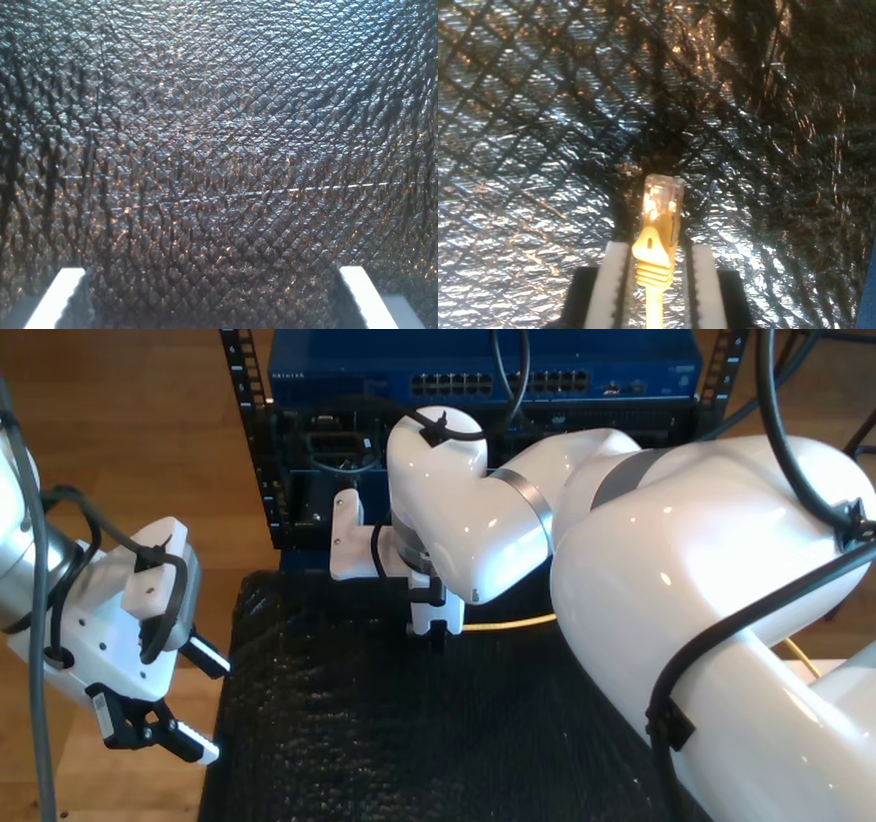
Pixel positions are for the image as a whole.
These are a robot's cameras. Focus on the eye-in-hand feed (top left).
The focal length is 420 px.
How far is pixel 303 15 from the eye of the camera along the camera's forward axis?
34.0 centimetres

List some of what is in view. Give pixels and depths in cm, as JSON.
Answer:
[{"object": "mat", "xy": [220, 137], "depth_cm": 29.3}]

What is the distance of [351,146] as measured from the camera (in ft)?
1.01

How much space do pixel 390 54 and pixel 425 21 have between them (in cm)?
5.5

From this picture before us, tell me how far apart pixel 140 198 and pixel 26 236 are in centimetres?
7.1

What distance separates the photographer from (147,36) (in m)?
0.32

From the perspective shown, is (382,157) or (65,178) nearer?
(65,178)

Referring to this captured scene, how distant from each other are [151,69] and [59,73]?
0.06 meters

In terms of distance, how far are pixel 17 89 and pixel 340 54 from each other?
241 mm

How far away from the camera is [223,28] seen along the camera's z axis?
32.6cm

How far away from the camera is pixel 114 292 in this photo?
0.25 m

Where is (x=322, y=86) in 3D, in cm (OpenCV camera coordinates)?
(7.9, -6.2, 32.1)

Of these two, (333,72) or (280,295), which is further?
(333,72)

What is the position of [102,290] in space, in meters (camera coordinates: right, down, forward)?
(-0.070, 0.073, 0.252)

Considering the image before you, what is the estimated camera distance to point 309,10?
0.34 metres

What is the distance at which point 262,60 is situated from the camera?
1.053 feet

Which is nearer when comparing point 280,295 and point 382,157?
point 280,295

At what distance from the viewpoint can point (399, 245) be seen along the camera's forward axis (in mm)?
289
